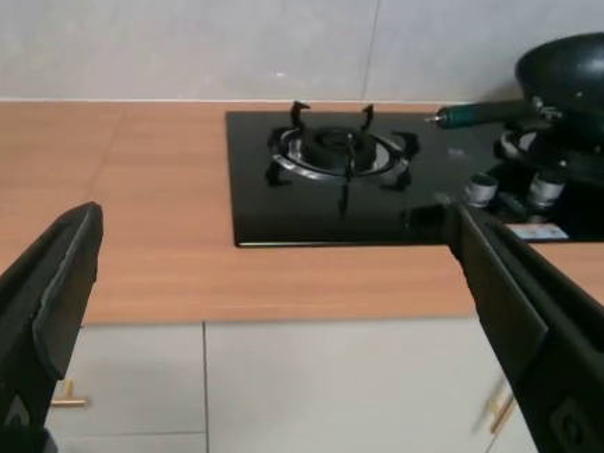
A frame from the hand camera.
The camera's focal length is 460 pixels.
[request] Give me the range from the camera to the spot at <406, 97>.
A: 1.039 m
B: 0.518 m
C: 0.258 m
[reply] A: 1.039 m
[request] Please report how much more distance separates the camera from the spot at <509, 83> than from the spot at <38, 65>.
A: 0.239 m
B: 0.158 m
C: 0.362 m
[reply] A: 0.239 m
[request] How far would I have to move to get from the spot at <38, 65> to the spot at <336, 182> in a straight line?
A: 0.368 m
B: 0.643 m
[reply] B: 0.643 m
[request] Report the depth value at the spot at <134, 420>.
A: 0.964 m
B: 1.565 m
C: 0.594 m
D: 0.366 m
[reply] C: 0.594 m
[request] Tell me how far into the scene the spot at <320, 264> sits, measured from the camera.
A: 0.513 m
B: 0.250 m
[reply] A: 0.513 m
